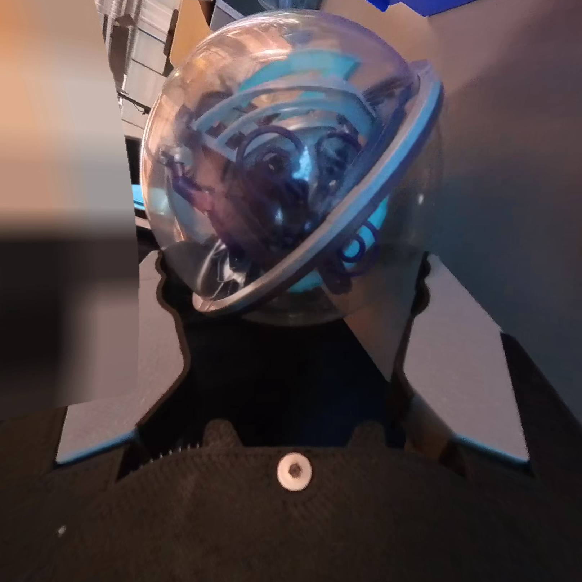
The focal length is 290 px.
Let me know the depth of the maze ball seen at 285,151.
0.100 m.
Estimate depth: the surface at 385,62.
0.102 m.
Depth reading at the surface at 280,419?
0.291 m.
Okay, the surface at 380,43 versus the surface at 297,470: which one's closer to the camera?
The surface at 297,470.
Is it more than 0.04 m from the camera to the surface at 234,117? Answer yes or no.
Yes.
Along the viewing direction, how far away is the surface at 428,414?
0.065 m.
